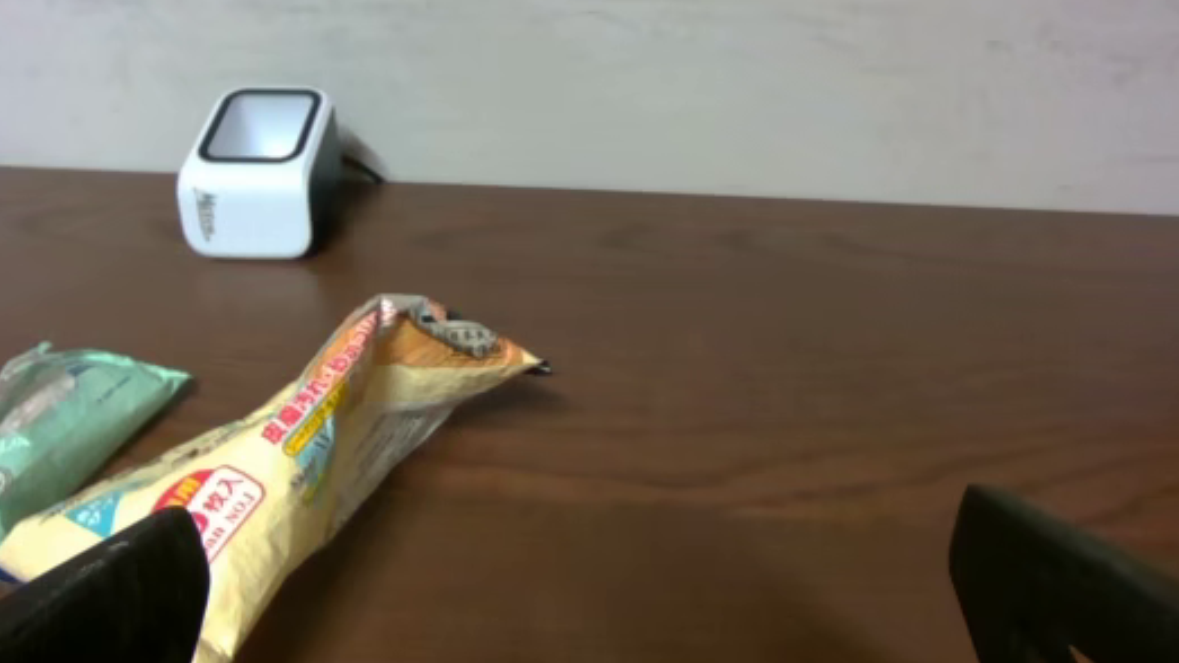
Input: Which direction, right or left, must x grow across the image so that the teal packet @ (7, 456) gets a smaller x than the white barcode scanner?
Output: right
Input: If a second camera were placed far out along the first camera's view direction, facing back at it, which object would it see as closer, the teal packet @ (7, 456) or the white barcode scanner?
Output: the white barcode scanner
Input: If the arm adds an item to the right end of the row formed by the teal packet @ (7, 456) and the white barcode scanner, which one does it go next to, the teal packet @ (7, 456) or the white barcode scanner?
Output: the white barcode scanner
Input: If a sonar at the camera pinged, whose echo would come back last, the white barcode scanner or the teal packet @ (7, 456)?
Output: the white barcode scanner
